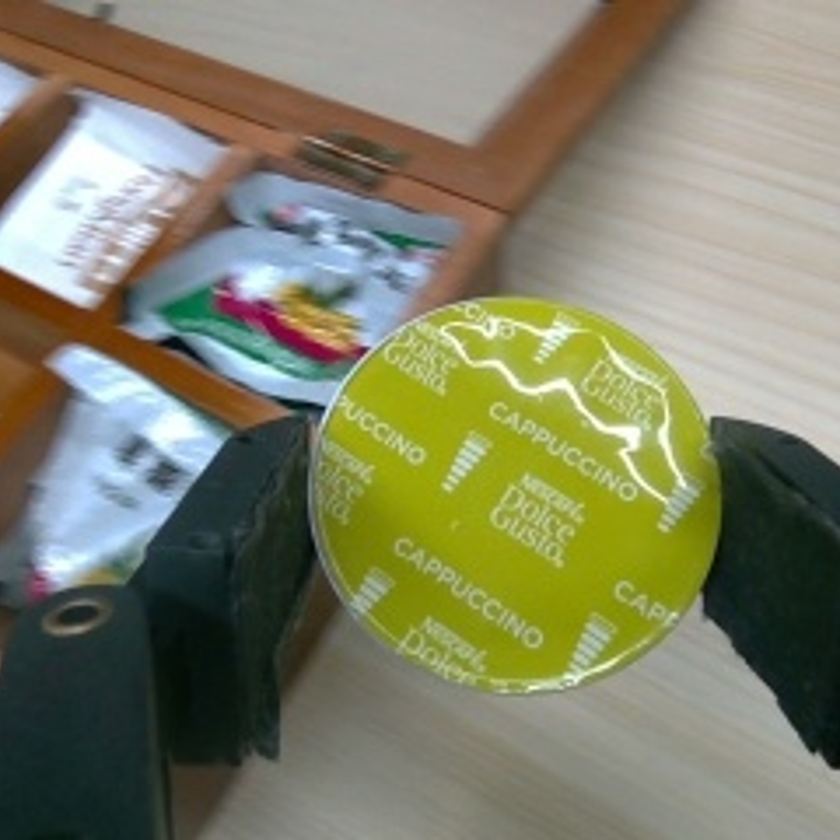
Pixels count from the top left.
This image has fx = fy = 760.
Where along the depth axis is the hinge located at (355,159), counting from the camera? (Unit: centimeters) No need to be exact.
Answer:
18 cm.
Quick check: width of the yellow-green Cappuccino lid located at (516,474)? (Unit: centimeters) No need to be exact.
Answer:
5 cm.
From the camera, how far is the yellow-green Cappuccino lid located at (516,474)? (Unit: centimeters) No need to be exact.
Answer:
9 cm.
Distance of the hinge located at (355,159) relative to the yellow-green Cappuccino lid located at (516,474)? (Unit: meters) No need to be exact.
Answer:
0.12 m.
